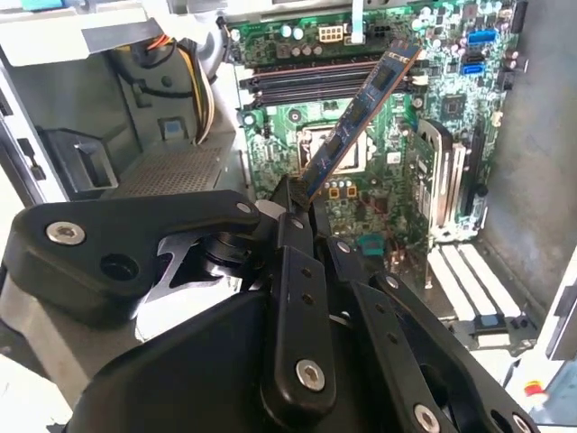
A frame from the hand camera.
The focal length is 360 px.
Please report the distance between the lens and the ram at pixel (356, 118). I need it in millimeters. 145 mm
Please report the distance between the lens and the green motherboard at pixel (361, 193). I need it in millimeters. 378 mm
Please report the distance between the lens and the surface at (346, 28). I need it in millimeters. 288 mm
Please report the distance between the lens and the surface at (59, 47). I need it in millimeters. 173 mm
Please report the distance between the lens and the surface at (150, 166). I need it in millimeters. 301 mm
